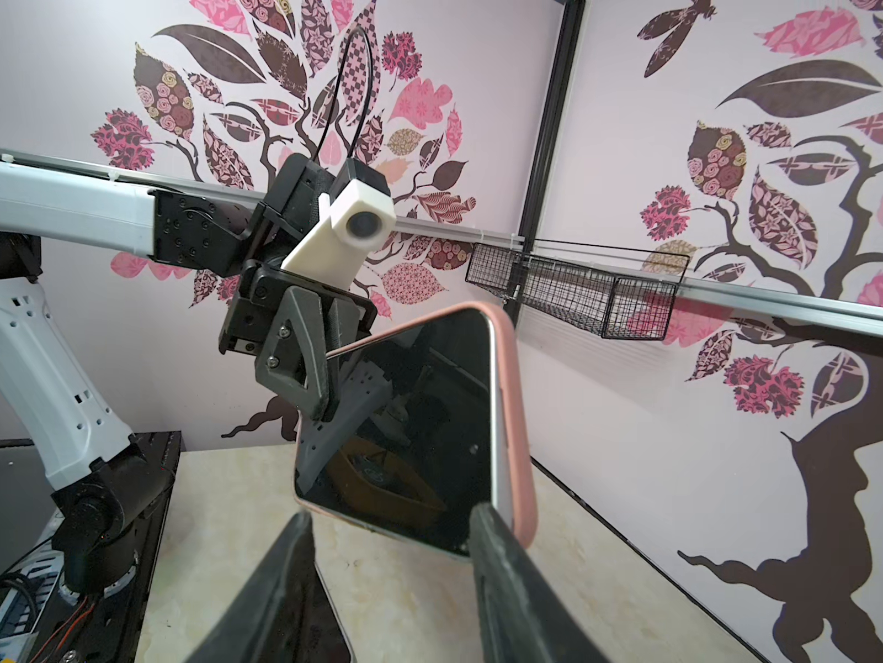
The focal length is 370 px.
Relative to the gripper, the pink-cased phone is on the right.
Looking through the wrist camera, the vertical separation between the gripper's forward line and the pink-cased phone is 0.9 cm up.
